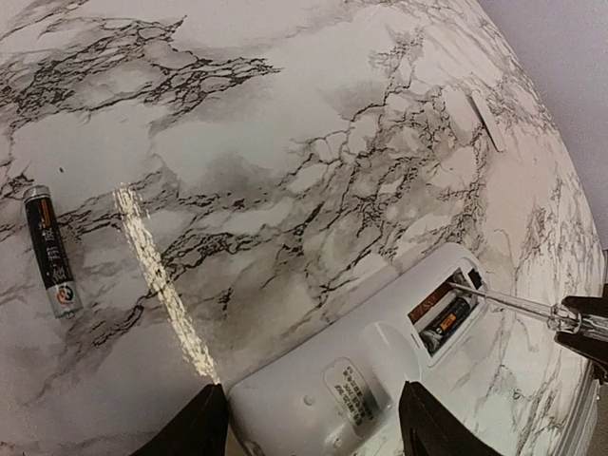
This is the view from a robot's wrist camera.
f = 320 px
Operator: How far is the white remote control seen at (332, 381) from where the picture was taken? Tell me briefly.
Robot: 0.095 meters, roughly.
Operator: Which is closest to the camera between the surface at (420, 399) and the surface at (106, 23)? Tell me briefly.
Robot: the surface at (420, 399)
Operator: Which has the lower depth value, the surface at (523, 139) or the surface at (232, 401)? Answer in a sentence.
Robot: The surface at (232, 401) is nearer.
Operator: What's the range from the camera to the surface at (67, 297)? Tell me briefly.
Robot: Estimated at 0.075 meters.
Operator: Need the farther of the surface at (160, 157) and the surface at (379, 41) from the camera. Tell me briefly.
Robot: Farther: the surface at (379, 41)
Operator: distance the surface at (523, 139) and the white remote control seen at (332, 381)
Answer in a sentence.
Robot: It comes to 0.355 meters.
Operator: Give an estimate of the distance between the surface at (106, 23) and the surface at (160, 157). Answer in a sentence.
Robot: They're about 0.081 meters apart.
